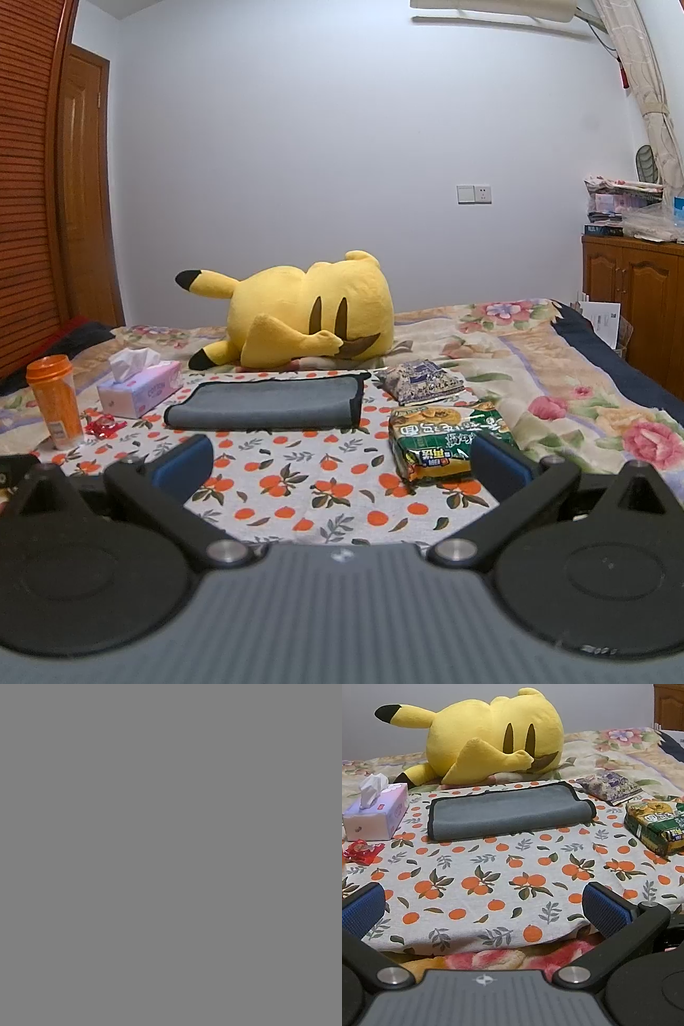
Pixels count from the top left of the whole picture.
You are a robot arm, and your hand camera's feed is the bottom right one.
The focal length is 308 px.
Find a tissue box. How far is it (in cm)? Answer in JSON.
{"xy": [376, 811], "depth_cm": 52.6}
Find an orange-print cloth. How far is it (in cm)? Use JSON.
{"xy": [504, 887], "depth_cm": 40.0}
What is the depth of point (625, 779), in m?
0.662
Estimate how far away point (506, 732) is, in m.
0.810
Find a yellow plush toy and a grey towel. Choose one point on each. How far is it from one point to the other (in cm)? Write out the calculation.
Yellow plush toy: pixel (495, 740), depth: about 80.6 cm
Grey towel: pixel (507, 811), depth: about 58.3 cm
Difference in the image plane: about 19.1 cm
Depth difference = 80.6 - 58.3 = 22.3 cm
Distance = sqrt(difference in the image plane^2 + depth difference^2) = sqrt(19.1^2 + 22.3^2) = 29.4 cm
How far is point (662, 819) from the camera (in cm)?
44.9
